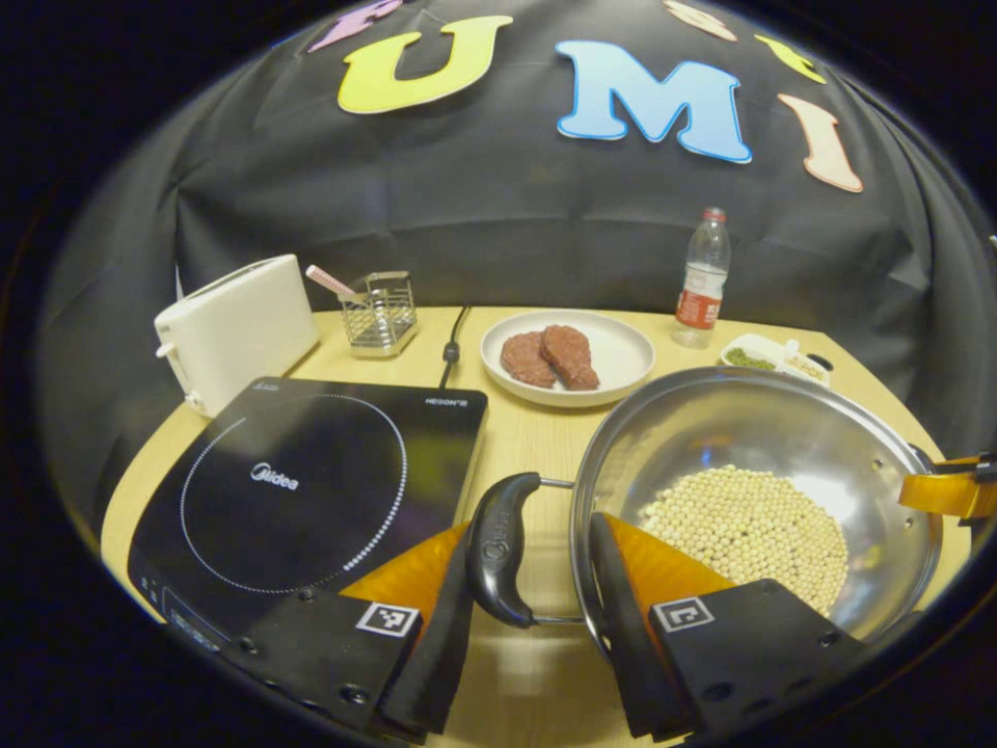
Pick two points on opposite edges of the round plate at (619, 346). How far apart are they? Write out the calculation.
Physical span ≈ 20.9 cm
Opposite edges: (482, 358), (654, 358)
Span in pixels = 654 - 482 = 172 px
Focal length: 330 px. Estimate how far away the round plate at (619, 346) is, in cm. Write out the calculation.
Distance from the camera = focal length * physical span / span in pixels = 330 * 20.9 / 172 = 40.1 cm
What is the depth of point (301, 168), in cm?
37.4
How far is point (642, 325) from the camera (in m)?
0.499
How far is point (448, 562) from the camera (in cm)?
10.6
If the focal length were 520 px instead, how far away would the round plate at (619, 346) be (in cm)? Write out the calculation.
Distance from the camera = focal length * physical span / span in pixels = 520 * 20.9 / 172 = 63.2 cm
